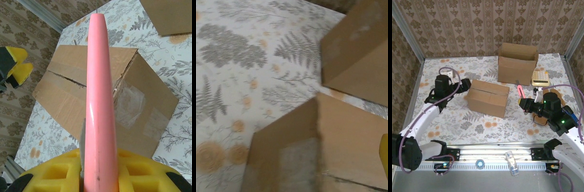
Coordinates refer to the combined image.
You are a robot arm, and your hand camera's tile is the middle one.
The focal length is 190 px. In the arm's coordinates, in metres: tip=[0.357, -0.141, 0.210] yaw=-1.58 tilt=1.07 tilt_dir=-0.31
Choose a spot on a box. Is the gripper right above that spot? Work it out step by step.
Box: at (341, 149)
Spot straight below the gripper: (212, 171)
Error right in the picture ≈ 0.067 m
Error up in the picture ≈ 0.008 m
Picture right, in the arm's axes = (cos(yaw), sin(yaw)) = (cos(-1.58), sin(-1.58)) = (-0.009, -1.000)
Picture up, in the arm's axes = (-sin(yaw), cos(yaw)) = (1.000, -0.009)
Move = error right · picture right + error up · picture up = 0.067 · (-0.009, -1.000) + 0.008 · (1.000, -0.009) = (0.007, -0.067) m
Goal = tip + move = (0.357, -0.141) + (0.007, -0.067) = (0.364, -0.208) m
Distance to move = √(0.007² + (-0.067)²) = 0.067 m
Lined up (within 0.02 m)? 0.067 ≥ 0.02, so no
